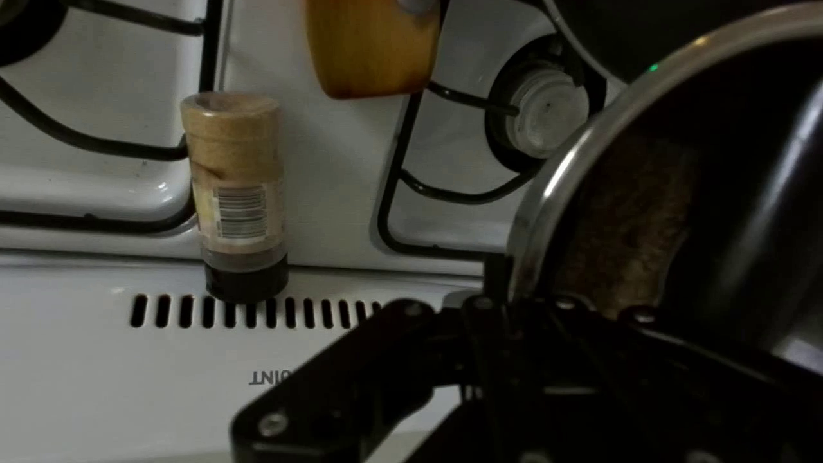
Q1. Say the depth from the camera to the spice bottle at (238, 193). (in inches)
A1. 8.6

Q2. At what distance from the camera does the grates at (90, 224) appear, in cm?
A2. 24.8

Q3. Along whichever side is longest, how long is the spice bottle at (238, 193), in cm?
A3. 10.6

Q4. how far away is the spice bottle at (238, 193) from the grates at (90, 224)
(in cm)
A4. 9.4

